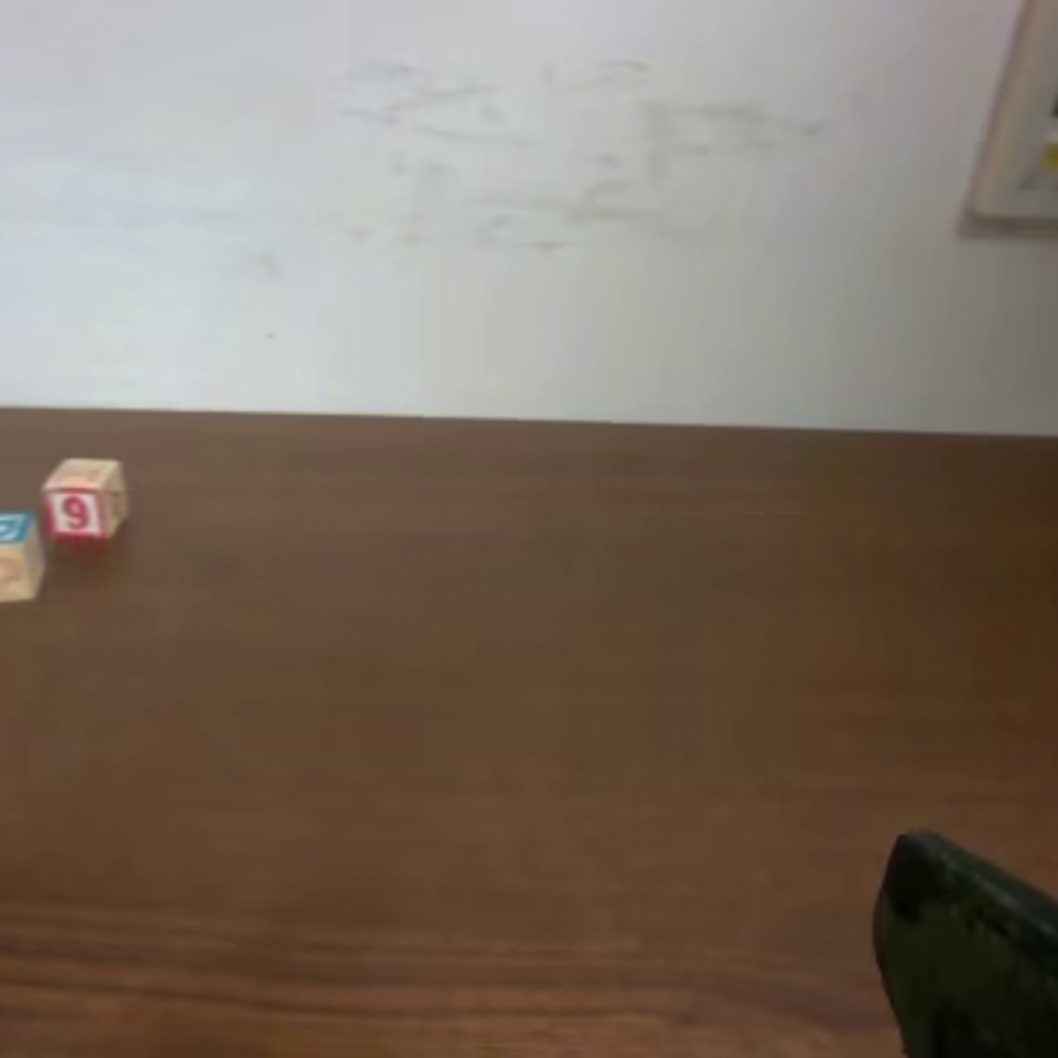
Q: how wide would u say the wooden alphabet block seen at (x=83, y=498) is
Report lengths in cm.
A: Something like 3.9 cm.
